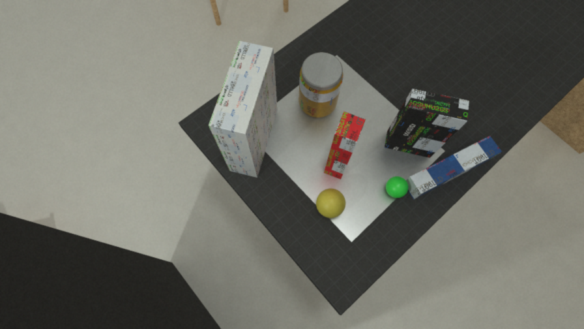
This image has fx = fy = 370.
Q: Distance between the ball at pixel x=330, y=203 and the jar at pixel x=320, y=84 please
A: 0.222m
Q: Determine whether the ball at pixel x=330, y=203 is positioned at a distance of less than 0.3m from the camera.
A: no
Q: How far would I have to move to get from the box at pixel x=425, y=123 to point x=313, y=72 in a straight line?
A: 0.225m
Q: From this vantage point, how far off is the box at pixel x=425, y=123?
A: 0.647m
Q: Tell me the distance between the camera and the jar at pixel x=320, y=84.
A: 0.688m
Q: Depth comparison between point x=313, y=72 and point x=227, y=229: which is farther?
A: point x=227, y=229
